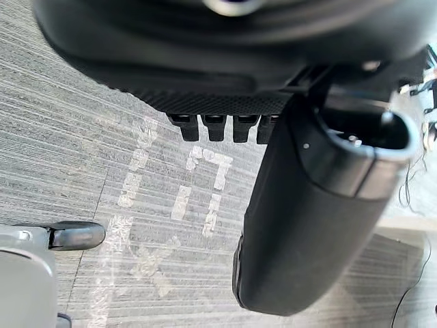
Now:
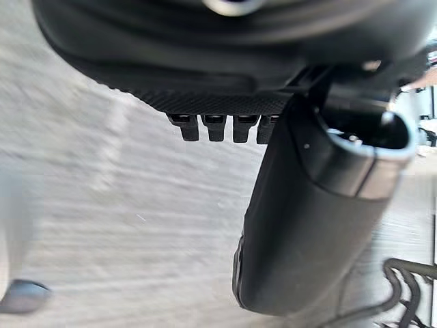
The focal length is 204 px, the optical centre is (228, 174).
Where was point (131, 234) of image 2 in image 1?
[226, 269]
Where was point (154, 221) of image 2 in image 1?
hidden
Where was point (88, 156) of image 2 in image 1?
[202, 208]
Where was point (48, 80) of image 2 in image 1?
[181, 154]
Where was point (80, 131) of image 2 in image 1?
[198, 189]
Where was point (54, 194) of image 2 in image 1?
[182, 238]
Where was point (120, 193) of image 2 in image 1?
[220, 235]
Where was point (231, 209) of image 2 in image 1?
hidden
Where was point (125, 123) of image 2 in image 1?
[225, 180]
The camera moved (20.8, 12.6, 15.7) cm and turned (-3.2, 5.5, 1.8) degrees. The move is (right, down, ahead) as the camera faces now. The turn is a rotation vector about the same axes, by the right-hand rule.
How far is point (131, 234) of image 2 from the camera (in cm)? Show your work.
In image 1: (226, 269)
Lens distortion: small
With the camera's turn undone = (226, 269) rotated by (3.2, -5.5, -1.8) degrees = (209, 256)
Disparity in x = 209 − 131 = 78 px
Pixels from centre = 209 − 228 = -19 px
Depth = (focal length × move right − pixels from centre × move ahead) / disparity = (204 × 20.8 − (-19) × 15.7) / 78 = (4243.2 − (-298.3)) / 78 = 4541.5 / 78 = 58.2 cm
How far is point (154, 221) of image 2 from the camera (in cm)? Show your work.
In image 1: hidden, so can't triangulate
Estimated depth ≈ 61.4 cm
